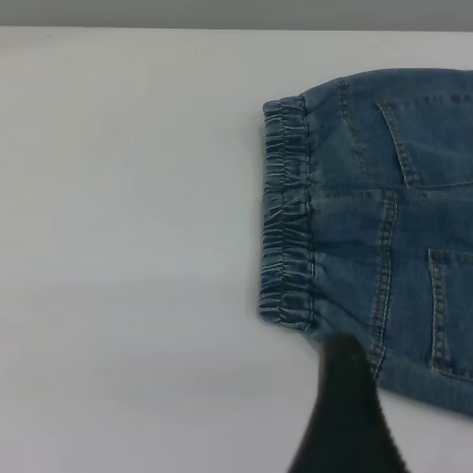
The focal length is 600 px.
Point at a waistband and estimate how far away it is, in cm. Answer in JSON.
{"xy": [286, 212], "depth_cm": 52.3}
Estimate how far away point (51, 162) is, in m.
0.576
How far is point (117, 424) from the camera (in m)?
0.429
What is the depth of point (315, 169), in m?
0.558
